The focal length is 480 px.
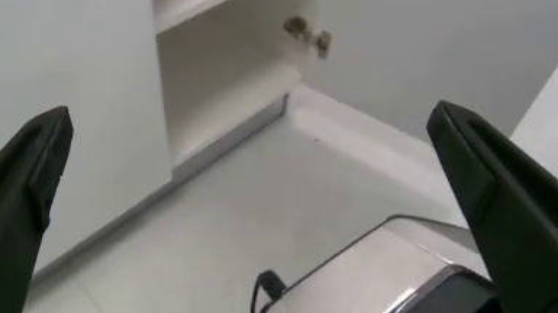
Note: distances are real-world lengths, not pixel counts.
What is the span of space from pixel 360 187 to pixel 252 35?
392mm

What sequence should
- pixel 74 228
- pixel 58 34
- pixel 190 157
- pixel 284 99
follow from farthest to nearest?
pixel 284 99 → pixel 190 157 → pixel 74 228 → pixel 58 34

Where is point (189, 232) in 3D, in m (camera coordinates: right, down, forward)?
(-0.168, 0.142, 0.869)

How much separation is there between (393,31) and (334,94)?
193 millimetres

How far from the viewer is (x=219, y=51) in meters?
1.011

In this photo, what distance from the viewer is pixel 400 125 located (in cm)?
95.5

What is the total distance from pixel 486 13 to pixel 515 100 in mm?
157

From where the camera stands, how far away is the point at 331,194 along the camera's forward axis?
972 millimetres

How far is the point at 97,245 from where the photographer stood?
826 mm

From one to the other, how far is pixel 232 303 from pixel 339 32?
0.524m

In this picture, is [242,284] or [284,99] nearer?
[242,284]

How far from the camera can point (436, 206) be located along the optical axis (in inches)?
38.94

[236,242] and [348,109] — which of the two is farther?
[348,109]

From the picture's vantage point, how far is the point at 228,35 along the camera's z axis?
3.439 ft

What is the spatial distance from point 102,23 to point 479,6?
555 millimetres

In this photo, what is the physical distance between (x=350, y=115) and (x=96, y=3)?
0.729 m

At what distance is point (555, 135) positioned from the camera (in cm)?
116.9

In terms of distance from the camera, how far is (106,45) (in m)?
0.536

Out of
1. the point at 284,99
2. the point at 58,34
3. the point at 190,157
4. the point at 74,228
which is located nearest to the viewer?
the point at 58,34

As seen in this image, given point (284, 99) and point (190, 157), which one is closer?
point (190, 157)

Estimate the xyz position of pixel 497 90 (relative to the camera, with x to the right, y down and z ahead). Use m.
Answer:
(0.353, -0.108, 0.816)

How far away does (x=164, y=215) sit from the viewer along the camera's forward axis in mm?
887

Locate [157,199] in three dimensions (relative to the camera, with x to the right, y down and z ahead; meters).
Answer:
(-0.238, 0.084, 0.903)
